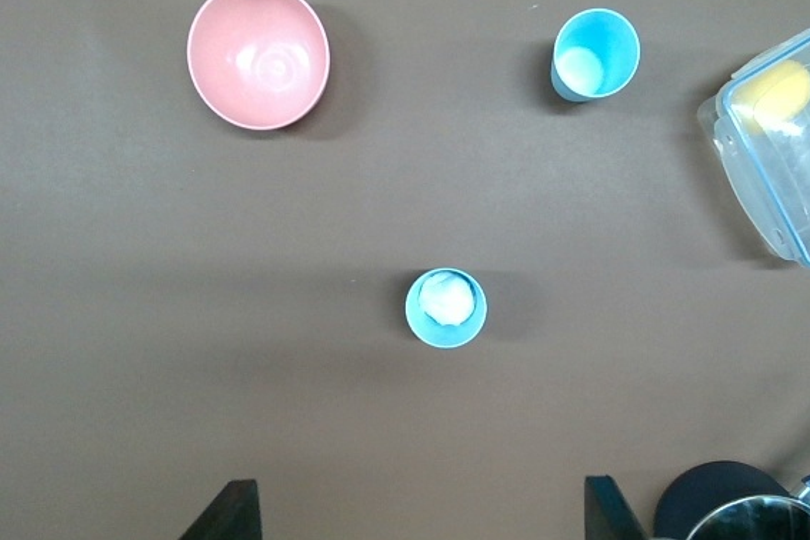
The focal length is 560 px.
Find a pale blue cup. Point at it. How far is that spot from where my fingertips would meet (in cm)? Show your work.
Where the fingertips would meet: pixel (424, 484), depth ≈ 16.4 cm
Pale blue cup: pixel (597, 46), depth ≈ 54.2 cm
Ahead = object depth - fingertip depth = 54.2 - 16.4 = 37.8 cm
Right of the fingertips ≈ 14.6 cm
Down from the fingertips ≈ -29.3 cm
Distance = √(ahead² + right² + down²) = √(37.8² + 14.6² + (-29.3)²) = 50.0 cm
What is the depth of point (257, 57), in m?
0.56
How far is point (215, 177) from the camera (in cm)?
58.5
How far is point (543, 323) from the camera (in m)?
0.61
